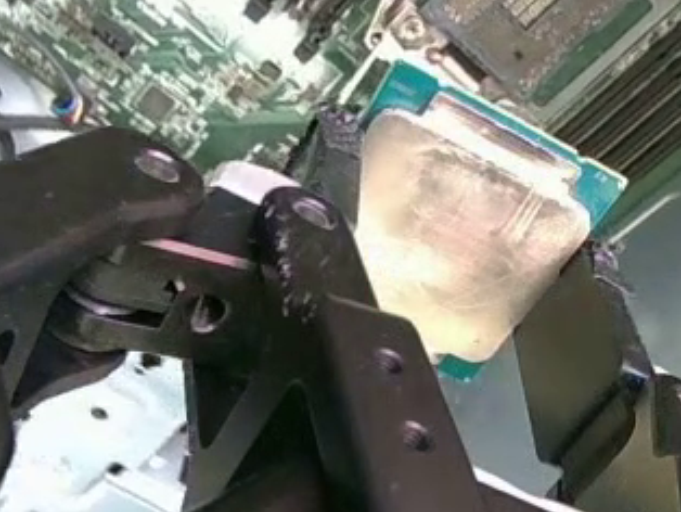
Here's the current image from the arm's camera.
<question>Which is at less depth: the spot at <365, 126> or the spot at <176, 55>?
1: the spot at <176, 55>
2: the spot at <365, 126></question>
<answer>2: the spot at <365, 126></answer>
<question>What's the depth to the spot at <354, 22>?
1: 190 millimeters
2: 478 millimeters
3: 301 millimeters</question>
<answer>3: 301 millimeters</answer>
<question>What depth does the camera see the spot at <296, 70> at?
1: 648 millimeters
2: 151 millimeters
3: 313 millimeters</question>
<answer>3: 313 millimeters</answer>
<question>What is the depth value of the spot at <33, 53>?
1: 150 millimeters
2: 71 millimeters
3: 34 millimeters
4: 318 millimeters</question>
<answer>4: 318 millimeters</answer>
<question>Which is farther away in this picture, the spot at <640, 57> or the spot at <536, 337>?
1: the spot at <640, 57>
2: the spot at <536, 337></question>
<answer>1: the spot at <640, 57></answer>
